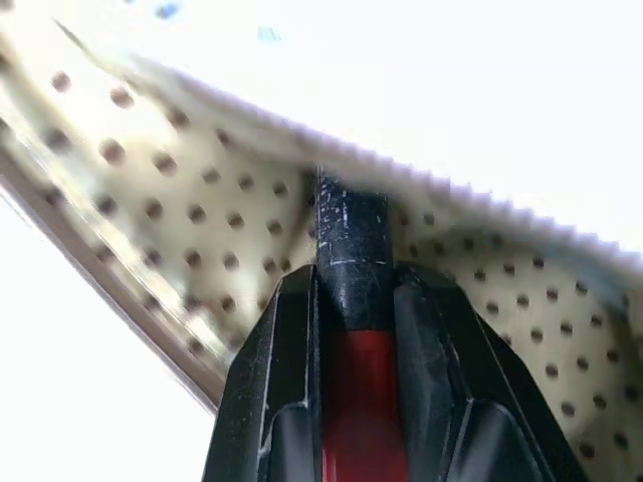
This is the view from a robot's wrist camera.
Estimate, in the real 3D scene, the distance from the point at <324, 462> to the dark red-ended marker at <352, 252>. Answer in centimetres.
My estimate is 4.2 cm.
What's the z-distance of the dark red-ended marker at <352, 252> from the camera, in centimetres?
Estimated at 8.7 cm.
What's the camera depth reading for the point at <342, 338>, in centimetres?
Roughly 8.2 cm.
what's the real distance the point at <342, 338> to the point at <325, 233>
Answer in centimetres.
roughly 2.4 cm
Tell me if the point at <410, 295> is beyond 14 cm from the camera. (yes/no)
no
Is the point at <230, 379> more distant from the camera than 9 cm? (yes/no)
no
